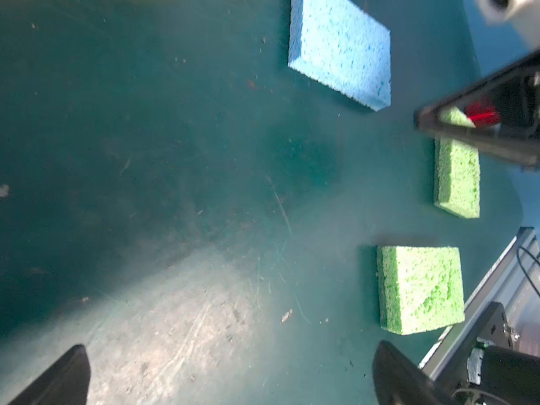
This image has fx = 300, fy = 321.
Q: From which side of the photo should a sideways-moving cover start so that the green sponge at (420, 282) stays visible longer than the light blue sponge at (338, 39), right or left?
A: left
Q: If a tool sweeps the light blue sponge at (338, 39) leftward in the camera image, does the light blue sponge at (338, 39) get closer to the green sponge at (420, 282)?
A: no
